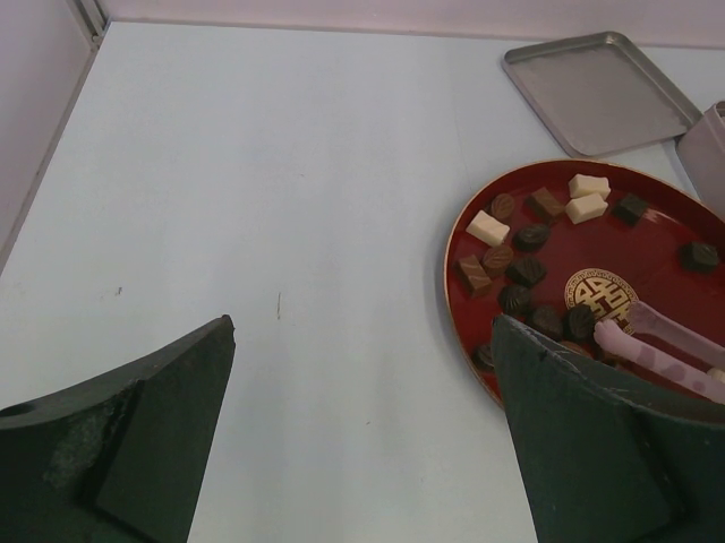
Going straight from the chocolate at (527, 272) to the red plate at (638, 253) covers 126 mm.
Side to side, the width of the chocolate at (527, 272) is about 28 mm.
